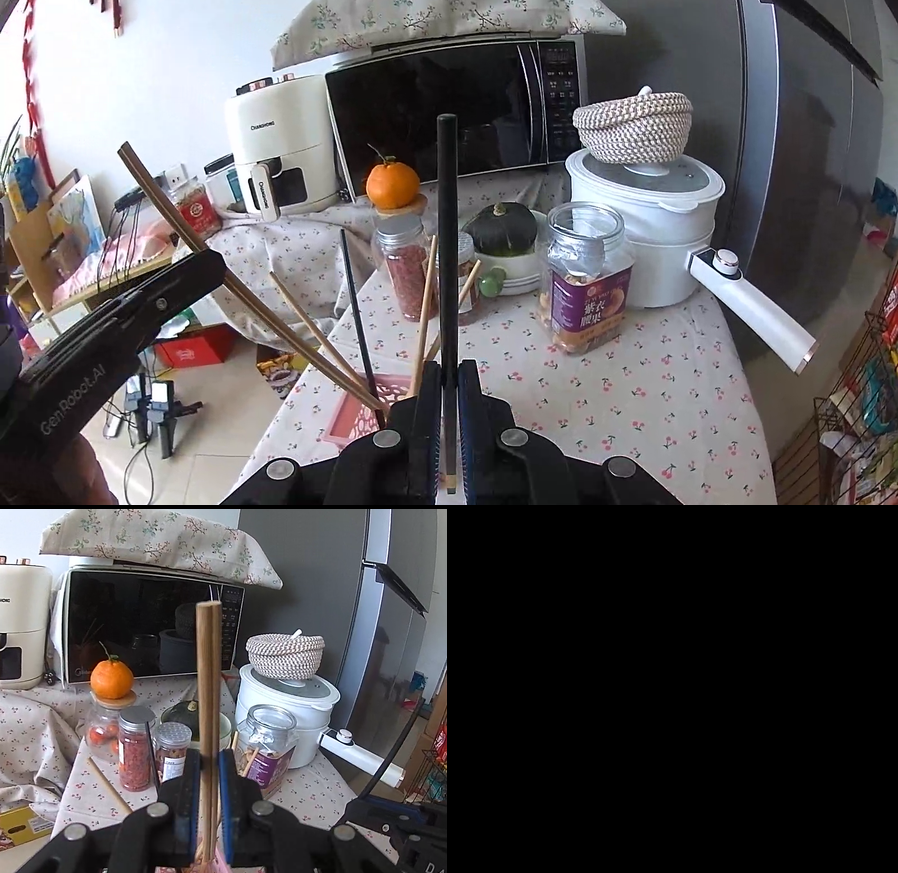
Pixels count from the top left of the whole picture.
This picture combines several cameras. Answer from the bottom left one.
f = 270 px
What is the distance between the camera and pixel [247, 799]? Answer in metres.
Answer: It's roughly 0.087 metres from the lens.
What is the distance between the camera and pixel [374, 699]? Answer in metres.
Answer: It's roughly 0.768 metres from the lens.
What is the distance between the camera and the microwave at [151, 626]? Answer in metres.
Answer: It's roughly 0.571 metres from the lens.
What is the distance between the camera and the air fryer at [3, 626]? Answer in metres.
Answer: It's roughly 0.402 metres from the lens.
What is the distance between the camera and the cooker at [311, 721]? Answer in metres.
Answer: It's roughly 0.510 metres from the lens.
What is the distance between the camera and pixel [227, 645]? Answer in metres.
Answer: It's roughly 0.715 metres from the lens.
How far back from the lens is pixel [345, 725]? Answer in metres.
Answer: I'd estimate 0.677 metres.
